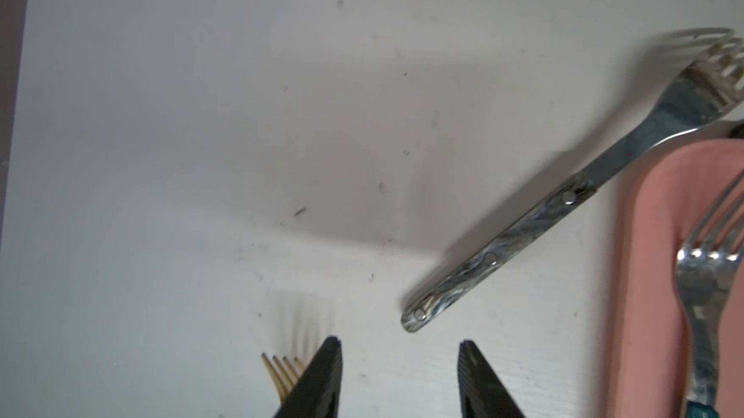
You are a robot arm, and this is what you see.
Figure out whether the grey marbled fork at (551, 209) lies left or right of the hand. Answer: Right
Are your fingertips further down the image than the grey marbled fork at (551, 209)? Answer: Yes
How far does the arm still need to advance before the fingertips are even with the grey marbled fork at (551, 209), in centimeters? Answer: 5.6 centimeters
